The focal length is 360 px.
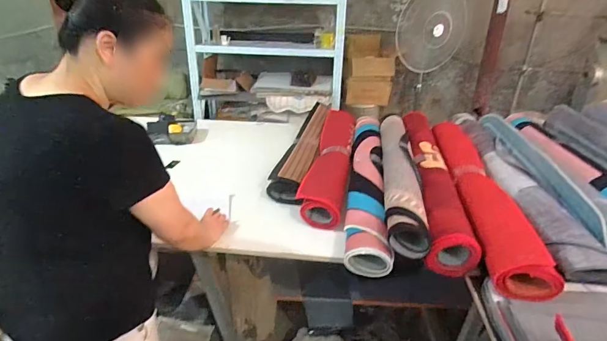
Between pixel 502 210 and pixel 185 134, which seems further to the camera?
pixel 185 134

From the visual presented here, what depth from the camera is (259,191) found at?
54.20 inches

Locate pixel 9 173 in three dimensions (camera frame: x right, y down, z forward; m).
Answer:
(-0.581, 0.007, 0.705)

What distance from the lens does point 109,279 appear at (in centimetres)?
75.9

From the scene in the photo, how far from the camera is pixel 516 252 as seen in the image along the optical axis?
877 mm

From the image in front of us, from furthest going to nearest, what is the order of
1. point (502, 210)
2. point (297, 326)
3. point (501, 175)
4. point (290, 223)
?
point (297, 326) > point (501, 175) > point (290, 223) > point (502, 210)

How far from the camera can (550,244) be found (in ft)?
3.355

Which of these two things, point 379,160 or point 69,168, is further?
point 379,160

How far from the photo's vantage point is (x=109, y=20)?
2.126ft

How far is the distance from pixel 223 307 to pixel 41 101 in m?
0.879

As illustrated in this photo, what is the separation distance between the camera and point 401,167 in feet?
4.082

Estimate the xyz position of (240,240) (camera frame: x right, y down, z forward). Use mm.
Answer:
(-196, 217, 1105)

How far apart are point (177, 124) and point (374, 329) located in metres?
1.370

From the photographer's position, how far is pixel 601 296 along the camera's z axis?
0.850 metres

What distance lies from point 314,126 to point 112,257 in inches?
47.10

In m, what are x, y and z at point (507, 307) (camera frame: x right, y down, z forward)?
(0.474, 0.319, 0.829)

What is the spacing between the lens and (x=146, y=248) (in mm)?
824

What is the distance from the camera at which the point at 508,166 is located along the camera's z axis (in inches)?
57.07

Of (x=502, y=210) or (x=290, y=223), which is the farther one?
(x=290, y=223)

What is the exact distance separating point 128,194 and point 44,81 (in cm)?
27.5

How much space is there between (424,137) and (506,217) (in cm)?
81.1

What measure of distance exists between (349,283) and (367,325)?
0.672ft

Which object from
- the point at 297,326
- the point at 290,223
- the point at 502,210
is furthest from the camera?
the point at 297,326
